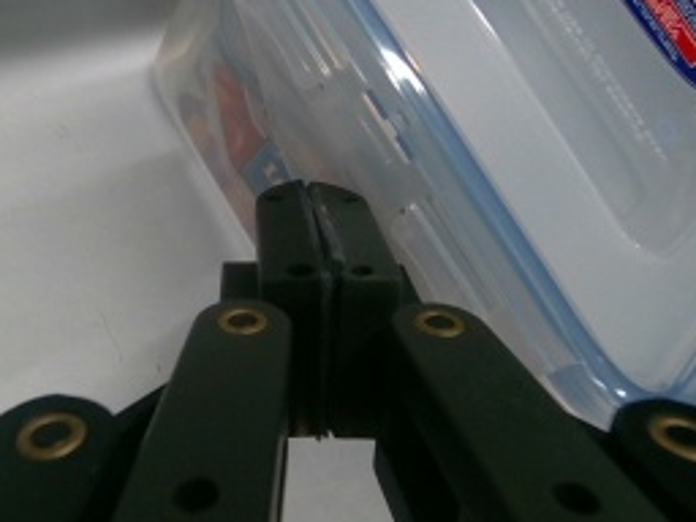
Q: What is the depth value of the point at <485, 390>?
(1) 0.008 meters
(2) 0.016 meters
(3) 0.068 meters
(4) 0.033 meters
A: 3
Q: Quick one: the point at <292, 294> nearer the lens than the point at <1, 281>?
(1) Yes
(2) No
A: 1
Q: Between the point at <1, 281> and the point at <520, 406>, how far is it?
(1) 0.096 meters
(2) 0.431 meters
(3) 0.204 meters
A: 1
